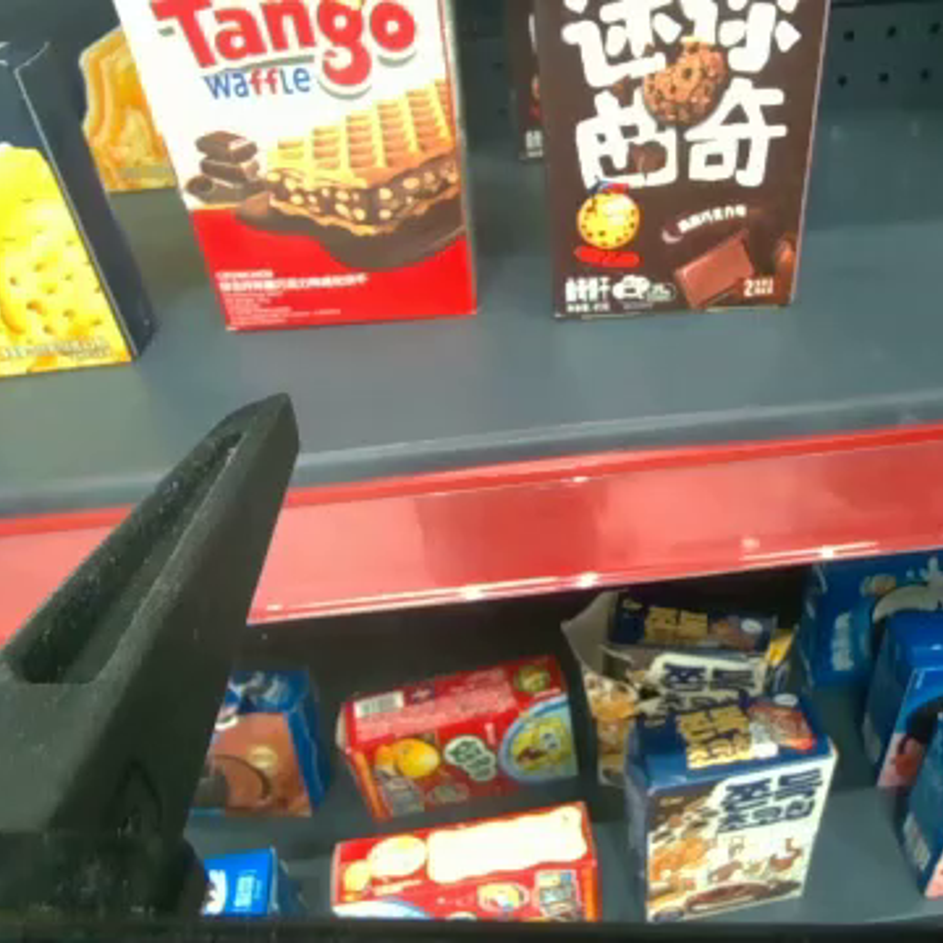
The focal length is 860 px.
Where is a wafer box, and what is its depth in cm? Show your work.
Position in the image: (313, 158)
Edges: (173, 167), (463, 145)
Size in pixels = √((463 - 173)² + (167 - 145)²) = 291 px
True size ≈ 9.9 cm
Distance from the camera = focal length · true size / size in pixels = 860 · 9.9 / 291 = 29.3 cm
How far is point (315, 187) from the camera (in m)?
0.297
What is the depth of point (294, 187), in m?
0.297
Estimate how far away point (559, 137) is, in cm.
28.1
